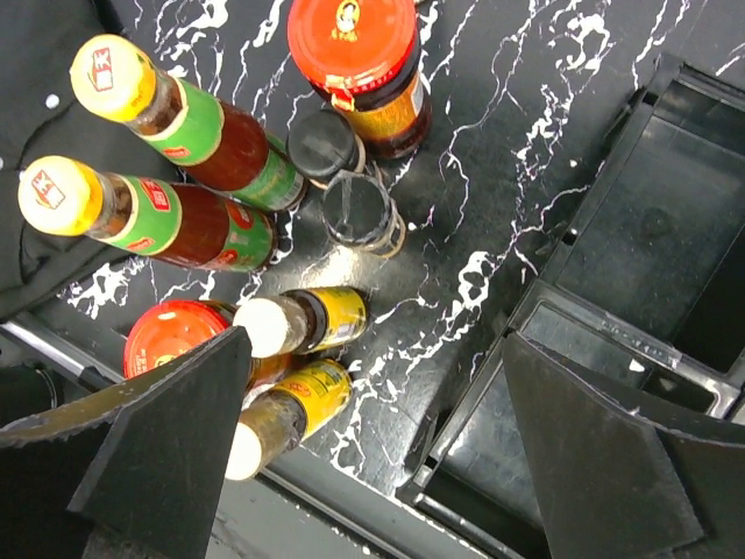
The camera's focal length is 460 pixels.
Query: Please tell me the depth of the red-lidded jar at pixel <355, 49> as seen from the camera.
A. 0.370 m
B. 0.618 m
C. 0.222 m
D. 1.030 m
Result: C
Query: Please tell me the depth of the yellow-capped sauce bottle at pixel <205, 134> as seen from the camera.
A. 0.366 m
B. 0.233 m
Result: B
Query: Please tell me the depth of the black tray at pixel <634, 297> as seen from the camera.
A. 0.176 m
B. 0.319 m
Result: B
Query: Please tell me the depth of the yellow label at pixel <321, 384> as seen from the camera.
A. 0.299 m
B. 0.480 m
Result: A
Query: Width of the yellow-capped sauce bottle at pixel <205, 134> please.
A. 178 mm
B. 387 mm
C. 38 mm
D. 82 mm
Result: C
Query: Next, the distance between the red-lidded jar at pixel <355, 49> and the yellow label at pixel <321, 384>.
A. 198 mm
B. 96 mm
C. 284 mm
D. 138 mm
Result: A
